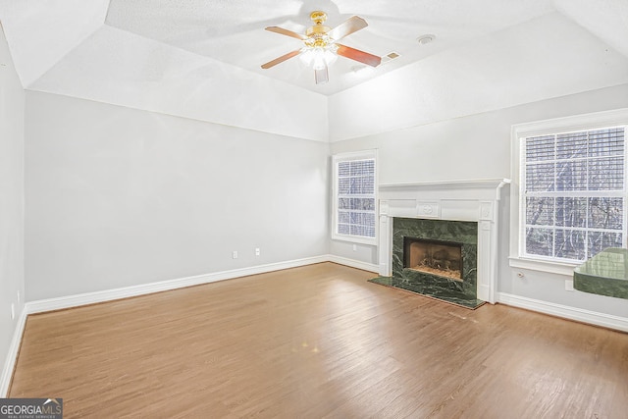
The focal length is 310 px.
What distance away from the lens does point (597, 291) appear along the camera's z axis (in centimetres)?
113

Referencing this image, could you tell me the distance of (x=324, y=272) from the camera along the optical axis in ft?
18.6

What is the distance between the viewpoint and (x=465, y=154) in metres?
4.36

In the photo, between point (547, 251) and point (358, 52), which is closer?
point (358, 52)

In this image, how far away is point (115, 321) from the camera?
3.42 m

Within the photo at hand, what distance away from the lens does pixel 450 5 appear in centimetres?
300

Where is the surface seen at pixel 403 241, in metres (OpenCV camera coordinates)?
(1.47, 0.53, 5.09)

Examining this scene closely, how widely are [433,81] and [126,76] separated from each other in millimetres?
3932

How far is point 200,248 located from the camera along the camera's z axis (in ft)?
16.0

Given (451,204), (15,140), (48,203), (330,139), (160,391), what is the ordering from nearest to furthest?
1. (160,391)
2. (15,140)
3. (48,203)
4. (451,204)
5. (330,139)

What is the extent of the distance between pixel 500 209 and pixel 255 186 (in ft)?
12.3

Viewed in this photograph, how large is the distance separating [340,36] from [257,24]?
107cm

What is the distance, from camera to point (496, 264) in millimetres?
4027

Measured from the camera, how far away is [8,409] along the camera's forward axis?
1.79 meters

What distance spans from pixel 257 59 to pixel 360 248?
12.0 ft

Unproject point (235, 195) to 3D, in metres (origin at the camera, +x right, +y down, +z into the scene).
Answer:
(-1.31, -0.23, 5.25)

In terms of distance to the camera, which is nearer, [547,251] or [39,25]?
[39,25]

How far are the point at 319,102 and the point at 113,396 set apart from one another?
5.08 metres

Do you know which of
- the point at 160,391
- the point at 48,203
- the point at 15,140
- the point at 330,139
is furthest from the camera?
the point at 330,139

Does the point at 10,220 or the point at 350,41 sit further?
the point at 350,41

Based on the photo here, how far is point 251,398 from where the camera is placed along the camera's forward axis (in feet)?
6.94

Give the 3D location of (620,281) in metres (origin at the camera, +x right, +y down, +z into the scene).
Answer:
(1.06, 0.25, 1.07)

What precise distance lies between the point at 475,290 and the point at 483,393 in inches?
86.8
